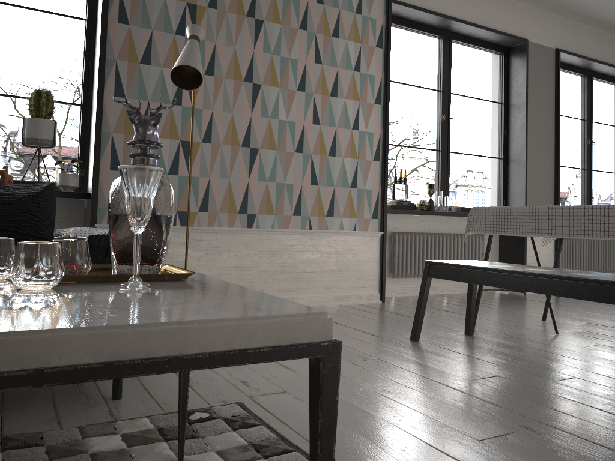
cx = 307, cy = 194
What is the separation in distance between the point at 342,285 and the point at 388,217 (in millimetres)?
939

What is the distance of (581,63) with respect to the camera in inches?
241

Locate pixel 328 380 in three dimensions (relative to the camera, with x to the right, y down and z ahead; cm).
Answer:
(3, 27, 78)

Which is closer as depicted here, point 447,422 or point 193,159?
point 447,422

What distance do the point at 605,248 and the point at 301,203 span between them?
4.39 m

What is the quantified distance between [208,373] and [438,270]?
1.36 m

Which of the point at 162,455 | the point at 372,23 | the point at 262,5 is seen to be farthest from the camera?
the point at 372,23

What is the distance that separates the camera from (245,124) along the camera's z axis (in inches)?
155

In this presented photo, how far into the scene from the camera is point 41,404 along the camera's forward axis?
1.80m

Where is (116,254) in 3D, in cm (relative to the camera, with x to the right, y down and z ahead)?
(-42, 13, 116)

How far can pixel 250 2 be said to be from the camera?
13.1 ft

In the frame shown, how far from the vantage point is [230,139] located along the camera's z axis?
153 inches

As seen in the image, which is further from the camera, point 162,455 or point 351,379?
point 351,379

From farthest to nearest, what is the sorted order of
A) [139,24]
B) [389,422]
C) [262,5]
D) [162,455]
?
[262,5]
[139,24]
[389,422]
[162,455]

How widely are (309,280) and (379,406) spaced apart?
89.5 inches

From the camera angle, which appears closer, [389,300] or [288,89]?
[288,89]

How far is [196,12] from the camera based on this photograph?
149 inches

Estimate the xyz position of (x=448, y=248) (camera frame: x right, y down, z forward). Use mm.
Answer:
(1366, 528, 5131)

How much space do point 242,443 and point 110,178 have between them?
2387 millimetres

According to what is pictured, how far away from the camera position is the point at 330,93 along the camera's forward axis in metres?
4.31

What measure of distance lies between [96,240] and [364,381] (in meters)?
1.20

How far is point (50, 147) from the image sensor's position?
3265 millimetres

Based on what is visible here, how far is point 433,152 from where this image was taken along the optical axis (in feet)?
151
